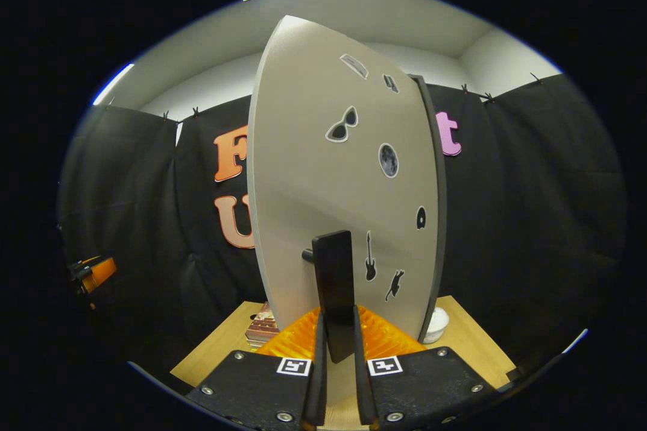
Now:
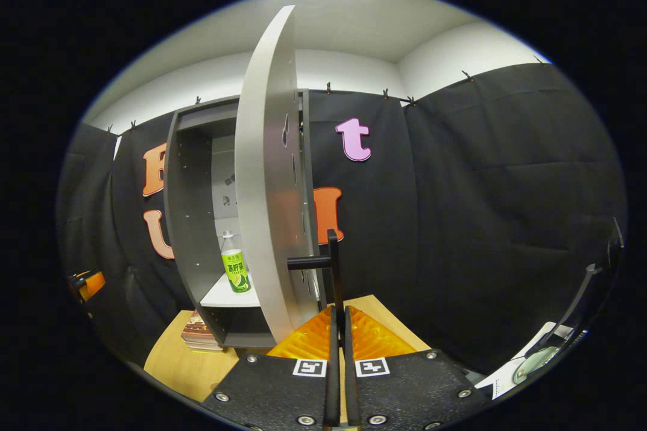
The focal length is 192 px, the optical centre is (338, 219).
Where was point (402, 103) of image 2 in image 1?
[482, 99]
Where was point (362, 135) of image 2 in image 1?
[452, 130]
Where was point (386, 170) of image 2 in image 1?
[475, 166]
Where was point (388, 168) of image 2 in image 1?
[477, 165]
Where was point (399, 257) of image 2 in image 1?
[482, 259]
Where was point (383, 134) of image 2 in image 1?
[470, 130]
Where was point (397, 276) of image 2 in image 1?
[476, 279]
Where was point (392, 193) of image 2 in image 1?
[482, 191]
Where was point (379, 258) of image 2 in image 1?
[464, 259]
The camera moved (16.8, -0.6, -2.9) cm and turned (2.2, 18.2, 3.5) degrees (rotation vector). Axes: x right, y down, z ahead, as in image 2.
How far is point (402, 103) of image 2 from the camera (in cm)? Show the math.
In image 1: (482, 99)
Lens distortion: too large to triangulate
Depth ≈ 113.0 cm
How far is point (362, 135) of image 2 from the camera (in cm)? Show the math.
In image 1: (452, 130)
Lens distortion: too large to triangulate
Depth ≈ 102.5 cm
